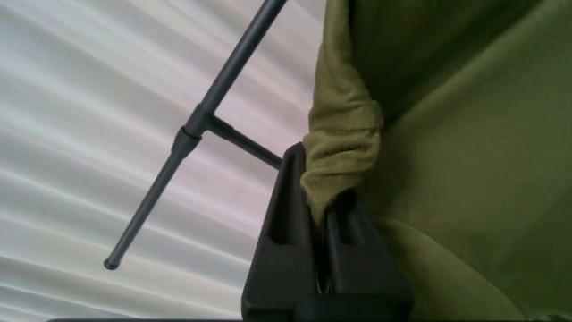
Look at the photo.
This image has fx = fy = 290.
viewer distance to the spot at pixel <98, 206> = 1.12 meters
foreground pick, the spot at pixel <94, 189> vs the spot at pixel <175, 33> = the spot at pixel <175, 33>
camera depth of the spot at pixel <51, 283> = 1.22 meters
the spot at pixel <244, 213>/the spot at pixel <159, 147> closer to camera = the spot at pixel <159, 147>
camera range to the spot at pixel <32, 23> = 0.84 meters
